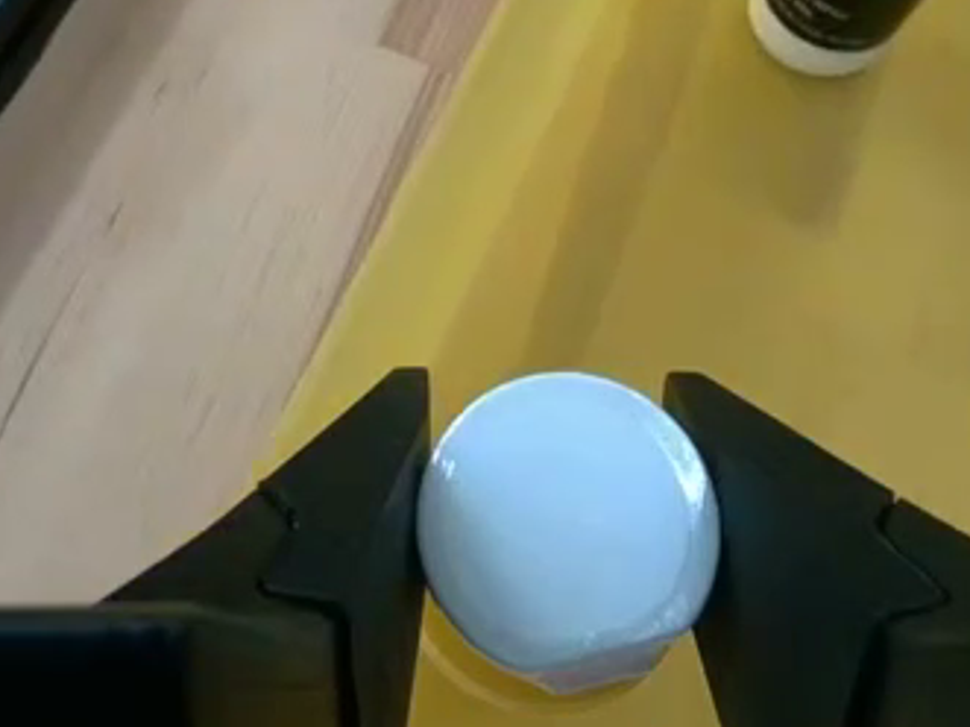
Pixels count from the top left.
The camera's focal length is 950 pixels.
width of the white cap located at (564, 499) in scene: 0.027 metres
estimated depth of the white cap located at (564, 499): 0.083 metres
